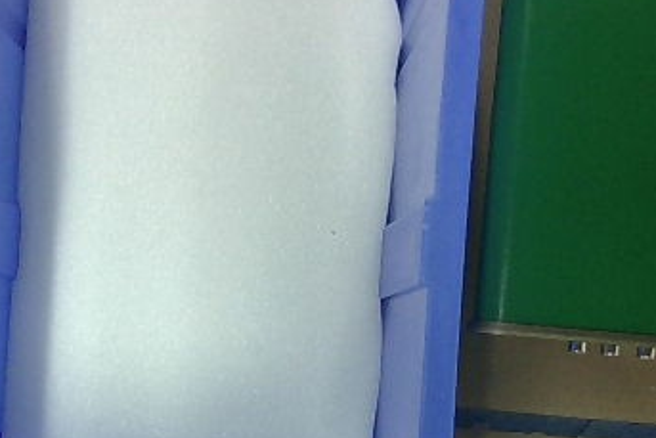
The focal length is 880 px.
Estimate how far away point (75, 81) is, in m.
0.40
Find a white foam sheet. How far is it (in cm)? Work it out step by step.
Pixel: (209, 121)
Edge pixels: (20, 188), (384, 209)
Apparent size = sqrt((384 - 20)^2 + (209 - 188)^2) = 365 px
Physical size: about 16.7 cm
Distance = focal length * physical size / apparent size = 880 * 16.7 / 365 = 40.3 cm
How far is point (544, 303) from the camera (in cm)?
36.3
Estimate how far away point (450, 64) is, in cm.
29.7
